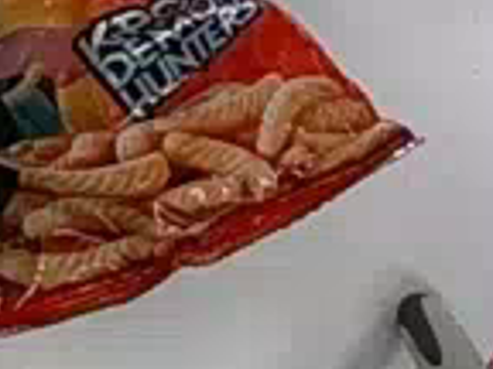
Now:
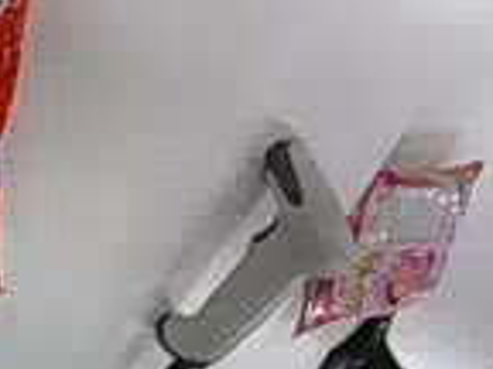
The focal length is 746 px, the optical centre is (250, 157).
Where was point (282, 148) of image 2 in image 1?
[415, 302]
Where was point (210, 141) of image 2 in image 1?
[340, 302]
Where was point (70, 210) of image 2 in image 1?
out of view
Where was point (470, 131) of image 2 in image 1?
out of view
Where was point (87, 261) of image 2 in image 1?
out of view
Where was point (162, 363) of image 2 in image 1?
out of view
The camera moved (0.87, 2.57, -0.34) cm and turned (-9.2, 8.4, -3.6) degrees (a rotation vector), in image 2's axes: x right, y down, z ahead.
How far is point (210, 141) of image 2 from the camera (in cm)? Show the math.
In image 1: (340, 302)
Lens distortion: small
Without the rotation = (340, 302) rotated by (9.2, -8.4, 3.6) degrees = (224, 182)
Parallax in y = 182 - 141 = 41 px
Pixels from centre = 182 - 157 = 25 px
Depth = (focal length * move down - pixels from centre * move ahead) / parallax = (746 * 2.57 - 25 * (-0.34)) / 41 = (1917.22 - (-8.5)) / 41 = 1925.72 / 41 = 47.0 cm
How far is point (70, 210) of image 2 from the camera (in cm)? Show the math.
In image 1: out of view, so can't triangulate
Depth ≈ 41.2 cm
